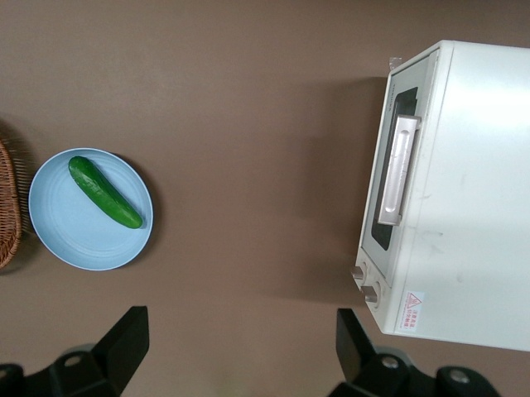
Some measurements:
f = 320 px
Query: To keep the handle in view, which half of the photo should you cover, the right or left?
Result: left
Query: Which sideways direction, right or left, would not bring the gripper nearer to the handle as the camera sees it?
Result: left
